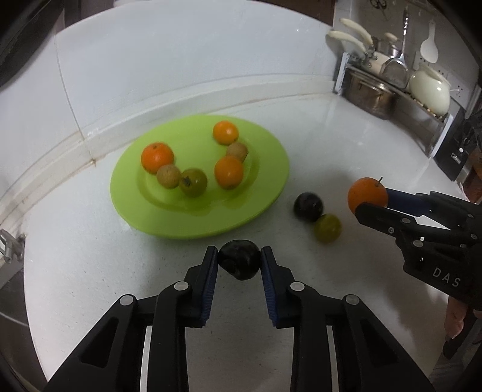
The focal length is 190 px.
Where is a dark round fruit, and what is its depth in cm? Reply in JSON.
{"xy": [239, 264], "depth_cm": 10.4}
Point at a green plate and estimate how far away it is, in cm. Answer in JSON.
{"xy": [265, 168], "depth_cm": 20.2}
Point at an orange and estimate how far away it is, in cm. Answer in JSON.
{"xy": [367, 193], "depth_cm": 12.6}
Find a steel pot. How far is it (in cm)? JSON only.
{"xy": [370, 93], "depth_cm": 36.6}
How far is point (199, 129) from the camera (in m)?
0.257
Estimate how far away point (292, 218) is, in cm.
17.8
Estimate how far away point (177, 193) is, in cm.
18.6
